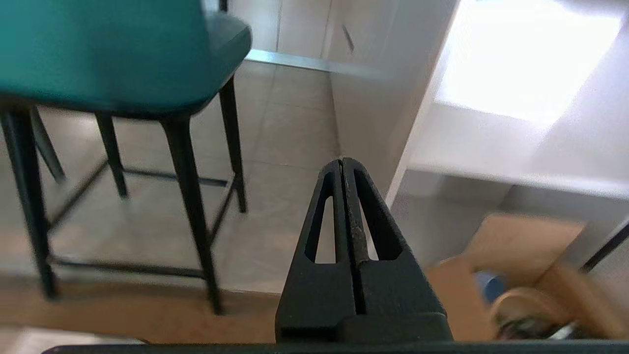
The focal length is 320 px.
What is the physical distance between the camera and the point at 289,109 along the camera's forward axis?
1.797 meters

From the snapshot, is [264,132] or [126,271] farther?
[264,132]

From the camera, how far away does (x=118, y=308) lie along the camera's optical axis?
774mm

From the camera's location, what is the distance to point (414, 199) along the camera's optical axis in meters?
1.050

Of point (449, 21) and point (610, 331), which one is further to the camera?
point (610, 331)

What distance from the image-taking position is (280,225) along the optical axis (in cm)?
109.4

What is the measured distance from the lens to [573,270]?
801mm

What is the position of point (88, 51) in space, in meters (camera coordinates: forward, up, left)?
(0.394, 0.160, 0.293)

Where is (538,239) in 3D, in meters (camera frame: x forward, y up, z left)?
(0.761, -0.149, -0.534)

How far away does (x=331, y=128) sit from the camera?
1710 mm

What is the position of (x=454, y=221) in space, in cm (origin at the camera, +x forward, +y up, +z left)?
(100.8, -14.0, -43.4)

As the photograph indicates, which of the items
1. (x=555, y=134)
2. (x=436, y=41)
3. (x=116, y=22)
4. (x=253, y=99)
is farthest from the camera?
(x=253, y=99)

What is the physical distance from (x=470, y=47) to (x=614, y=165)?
17.82 inches

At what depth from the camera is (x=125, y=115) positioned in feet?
1.534

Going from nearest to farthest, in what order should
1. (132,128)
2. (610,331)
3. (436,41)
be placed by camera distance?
(436,41), (610,331), (132,128)

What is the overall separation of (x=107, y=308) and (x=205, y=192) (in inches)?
18.97

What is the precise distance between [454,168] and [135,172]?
3.188ft

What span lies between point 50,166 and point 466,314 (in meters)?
1.320

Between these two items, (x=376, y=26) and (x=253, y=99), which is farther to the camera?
(x=253, y=99)

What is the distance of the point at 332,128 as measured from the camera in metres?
1.713

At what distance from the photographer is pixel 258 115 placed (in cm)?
169.7

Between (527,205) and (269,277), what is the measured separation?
86.3 cm

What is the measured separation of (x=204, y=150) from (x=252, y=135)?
251 millimetres
